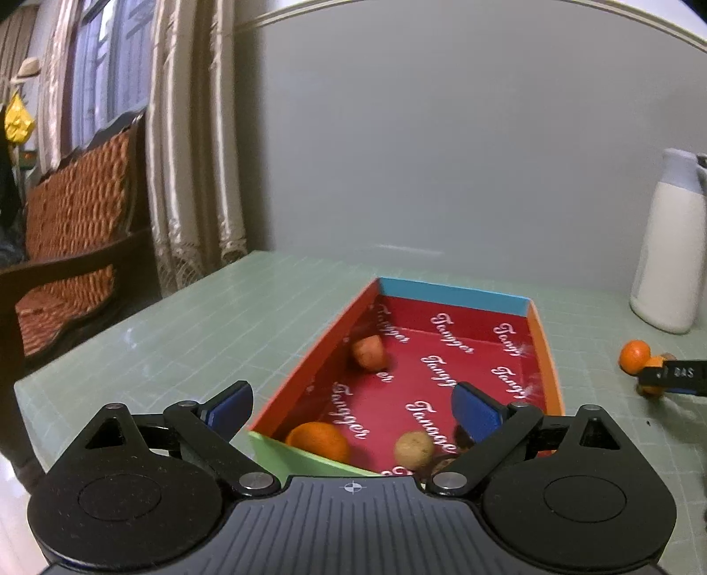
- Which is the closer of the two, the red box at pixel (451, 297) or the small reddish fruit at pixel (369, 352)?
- the small reddish fruit
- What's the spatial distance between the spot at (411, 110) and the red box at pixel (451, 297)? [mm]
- 353 millimetres
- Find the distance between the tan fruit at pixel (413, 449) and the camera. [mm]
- 178 millimetres
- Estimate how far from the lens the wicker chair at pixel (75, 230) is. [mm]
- 753 millimetres
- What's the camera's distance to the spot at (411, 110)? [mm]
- 478 millimetres
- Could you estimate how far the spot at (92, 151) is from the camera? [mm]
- 694 millimetres
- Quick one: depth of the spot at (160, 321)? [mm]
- 369 millimetres
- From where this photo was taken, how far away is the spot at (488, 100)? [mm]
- 420 millimetres
